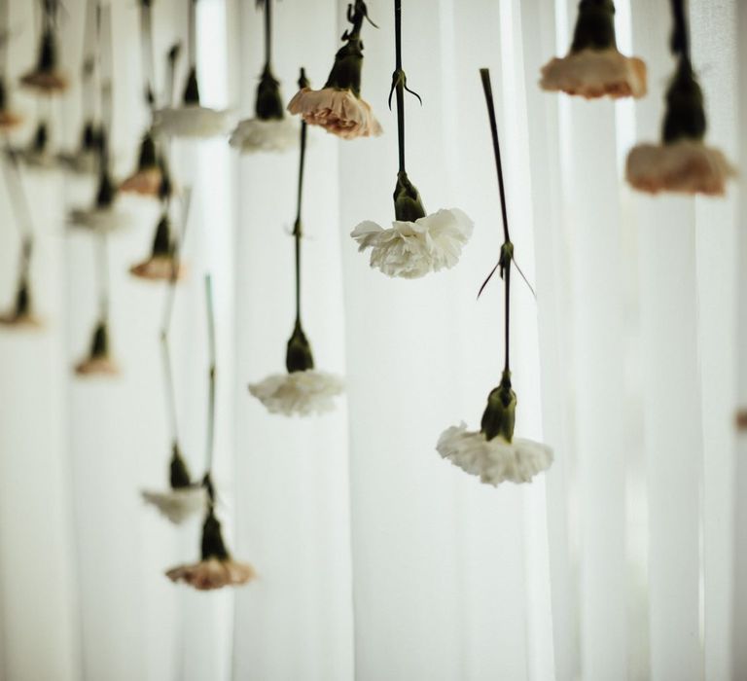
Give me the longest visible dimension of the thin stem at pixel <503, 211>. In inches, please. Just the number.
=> 7
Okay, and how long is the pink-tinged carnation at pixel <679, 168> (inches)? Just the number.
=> 2
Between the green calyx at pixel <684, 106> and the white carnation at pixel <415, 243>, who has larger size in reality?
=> white carnation
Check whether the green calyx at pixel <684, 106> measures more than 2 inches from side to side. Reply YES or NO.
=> NO
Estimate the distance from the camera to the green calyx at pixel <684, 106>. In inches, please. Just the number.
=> 22
